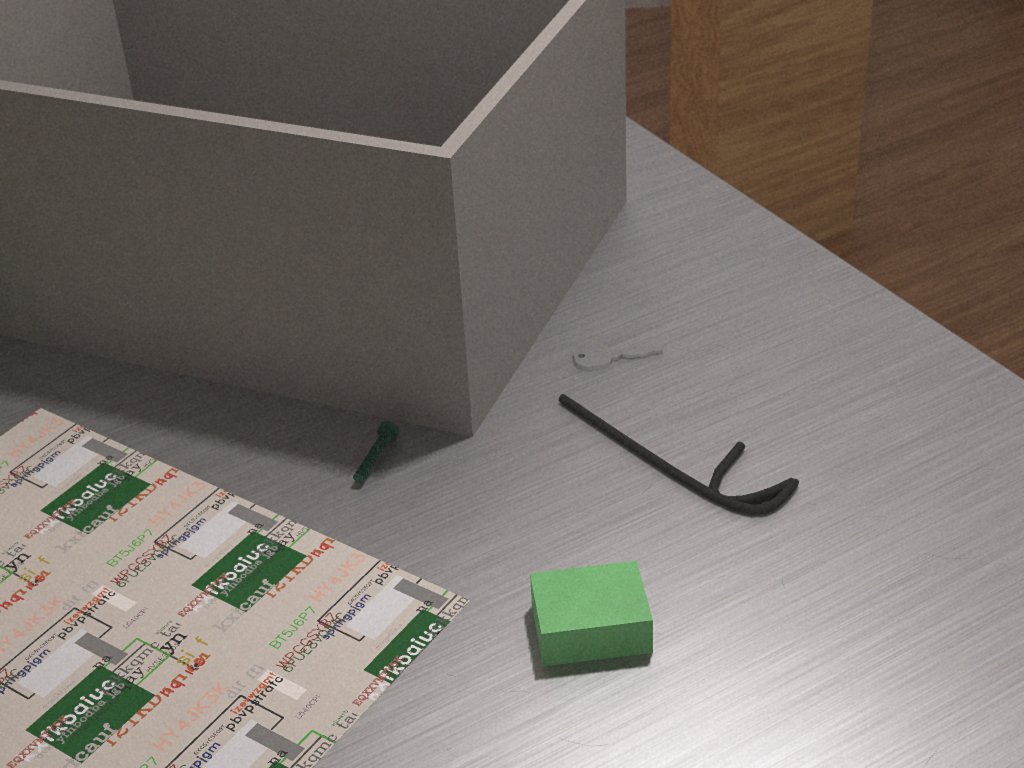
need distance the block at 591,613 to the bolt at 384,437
0.183 m or so.
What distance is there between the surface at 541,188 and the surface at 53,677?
Estimated: 0.368 m.
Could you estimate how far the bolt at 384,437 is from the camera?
About 0.848 m.
